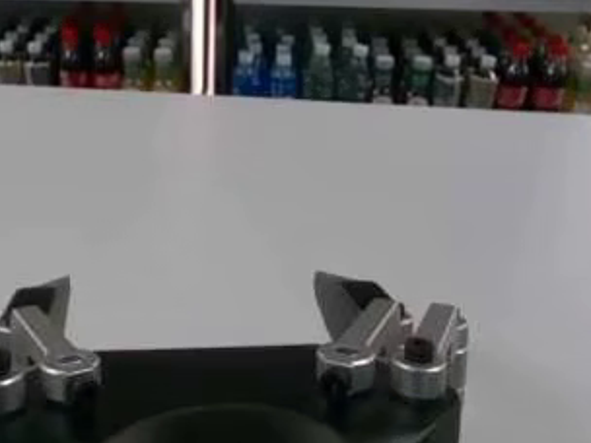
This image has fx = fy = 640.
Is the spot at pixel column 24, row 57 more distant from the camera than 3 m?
no
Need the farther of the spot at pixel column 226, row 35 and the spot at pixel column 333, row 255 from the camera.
the spot at pixel column 226, row 35
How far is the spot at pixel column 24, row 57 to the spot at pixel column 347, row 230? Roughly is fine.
1.2 m
